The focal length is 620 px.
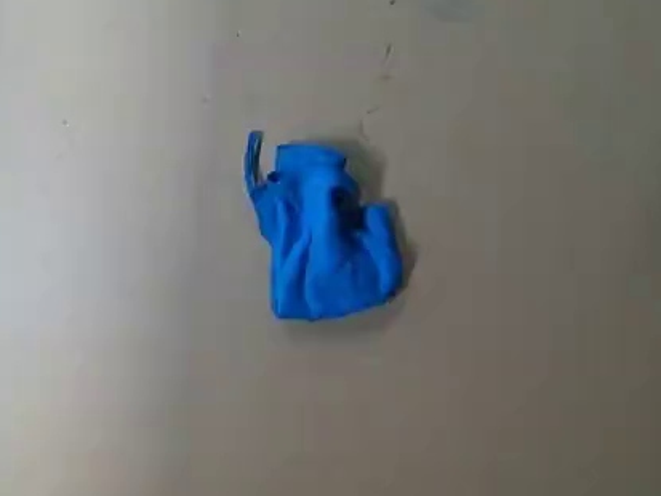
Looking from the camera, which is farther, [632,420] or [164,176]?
[632,420]

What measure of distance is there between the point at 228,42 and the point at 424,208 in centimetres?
20.7

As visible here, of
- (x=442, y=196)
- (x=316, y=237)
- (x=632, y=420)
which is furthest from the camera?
(x=632, y=420)

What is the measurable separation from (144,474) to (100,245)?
8.48 inches

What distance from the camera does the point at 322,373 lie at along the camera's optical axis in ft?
1.78

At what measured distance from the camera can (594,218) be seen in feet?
1.77

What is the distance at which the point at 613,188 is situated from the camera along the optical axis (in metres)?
0.54

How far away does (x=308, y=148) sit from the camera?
0.49 meters

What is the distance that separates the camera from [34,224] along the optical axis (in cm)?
50.1

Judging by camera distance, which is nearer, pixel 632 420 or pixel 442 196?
pixel 442 196

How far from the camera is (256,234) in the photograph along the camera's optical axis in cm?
51.9

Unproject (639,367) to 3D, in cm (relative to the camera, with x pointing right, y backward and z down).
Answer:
(27.1, -56.5, 10.6)

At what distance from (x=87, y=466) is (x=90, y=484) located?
0.02 m

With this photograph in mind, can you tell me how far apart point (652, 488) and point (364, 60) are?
1.533 feet

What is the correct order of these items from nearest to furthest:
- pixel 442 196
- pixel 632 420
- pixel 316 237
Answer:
pixel 316 237
pixel 442 196
pixel 632 420

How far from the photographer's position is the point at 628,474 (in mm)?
581

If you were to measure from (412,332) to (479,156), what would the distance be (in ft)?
0.51

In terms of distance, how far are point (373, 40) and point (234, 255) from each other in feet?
0.67

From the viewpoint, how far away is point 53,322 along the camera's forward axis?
0.52m

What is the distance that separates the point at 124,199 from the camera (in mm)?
505

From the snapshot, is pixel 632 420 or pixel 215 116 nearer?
pixel 215 116

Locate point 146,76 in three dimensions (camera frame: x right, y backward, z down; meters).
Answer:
(-0.147, -0.492, -0.136)

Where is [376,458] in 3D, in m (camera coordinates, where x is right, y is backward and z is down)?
(0.042, -0.559, 0.193)
